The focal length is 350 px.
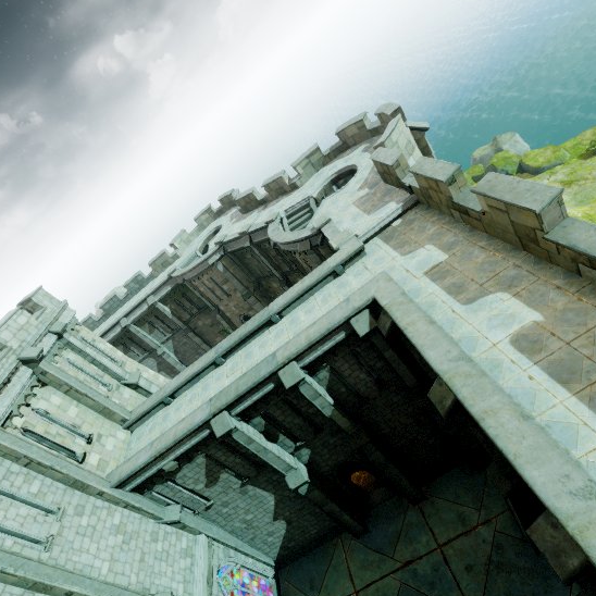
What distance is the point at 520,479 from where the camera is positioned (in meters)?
9.72

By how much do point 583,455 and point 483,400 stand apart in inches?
64.1

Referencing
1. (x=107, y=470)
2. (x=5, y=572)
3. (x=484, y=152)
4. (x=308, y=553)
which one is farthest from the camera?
(x=484, y=152)

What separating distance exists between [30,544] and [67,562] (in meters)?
1.35

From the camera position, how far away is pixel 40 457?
38.5ft

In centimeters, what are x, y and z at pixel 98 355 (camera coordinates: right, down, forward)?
(-1024, 293, 1742)

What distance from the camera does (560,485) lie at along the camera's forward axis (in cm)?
540

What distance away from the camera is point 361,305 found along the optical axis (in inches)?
449

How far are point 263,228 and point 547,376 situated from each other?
788 inches

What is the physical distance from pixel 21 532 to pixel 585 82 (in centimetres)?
7409

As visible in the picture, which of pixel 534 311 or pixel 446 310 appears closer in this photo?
pixel 534 311

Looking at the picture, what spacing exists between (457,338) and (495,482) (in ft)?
16.2

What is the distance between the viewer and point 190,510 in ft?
50.4

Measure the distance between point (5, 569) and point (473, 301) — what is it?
1468 cm

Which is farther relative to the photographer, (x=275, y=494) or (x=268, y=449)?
(x=275, y=494)

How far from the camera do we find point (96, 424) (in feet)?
49.6

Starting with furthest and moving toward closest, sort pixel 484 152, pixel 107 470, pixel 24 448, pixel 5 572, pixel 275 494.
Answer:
pixel 484 152, pixel 275 494, pixel 107 470, pixel 24 448, pixel 5 572

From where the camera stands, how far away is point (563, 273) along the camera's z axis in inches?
334

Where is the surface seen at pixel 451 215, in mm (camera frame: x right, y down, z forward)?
(5407, -2892, 12541)

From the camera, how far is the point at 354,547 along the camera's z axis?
16.4 metres

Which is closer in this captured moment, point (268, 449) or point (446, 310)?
point (446, 310)

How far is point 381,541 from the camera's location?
1597 centimetres

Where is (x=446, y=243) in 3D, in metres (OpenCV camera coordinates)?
(4.94, -1.83, 11.85)
